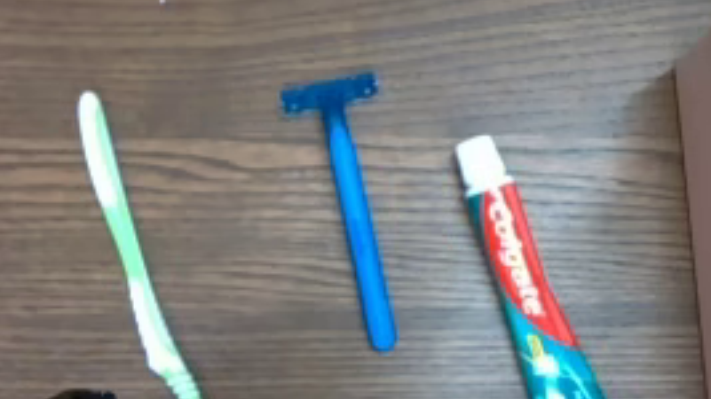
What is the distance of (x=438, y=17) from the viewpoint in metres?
0.384

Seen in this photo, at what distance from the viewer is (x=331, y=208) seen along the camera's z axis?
1.223 feet

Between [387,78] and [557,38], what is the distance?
0.079 metres

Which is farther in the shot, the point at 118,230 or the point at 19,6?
the point at 19,6

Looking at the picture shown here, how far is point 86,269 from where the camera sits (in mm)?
375

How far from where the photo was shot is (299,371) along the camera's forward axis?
14.29 inches

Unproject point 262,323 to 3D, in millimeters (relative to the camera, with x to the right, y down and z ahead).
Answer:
(-35, 49, 367)

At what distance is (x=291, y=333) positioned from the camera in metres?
0.365

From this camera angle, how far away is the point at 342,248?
370 mm

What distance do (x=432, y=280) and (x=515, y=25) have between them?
0.393 feet

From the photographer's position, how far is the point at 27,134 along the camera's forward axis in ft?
1.265

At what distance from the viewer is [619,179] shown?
1.204 feet

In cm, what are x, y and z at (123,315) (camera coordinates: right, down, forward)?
(-8.9, 4.5, 37.1)

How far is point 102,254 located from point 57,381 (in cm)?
5.1

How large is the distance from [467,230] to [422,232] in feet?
0.063

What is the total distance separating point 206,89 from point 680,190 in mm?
210

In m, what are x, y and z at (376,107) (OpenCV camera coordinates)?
(0.010, -0.040, 0.379)

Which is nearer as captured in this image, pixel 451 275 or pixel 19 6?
pixel 451 275

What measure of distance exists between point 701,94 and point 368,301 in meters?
0.160

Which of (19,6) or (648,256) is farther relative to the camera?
(19,6)

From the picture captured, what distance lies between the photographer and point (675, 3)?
1.242ft
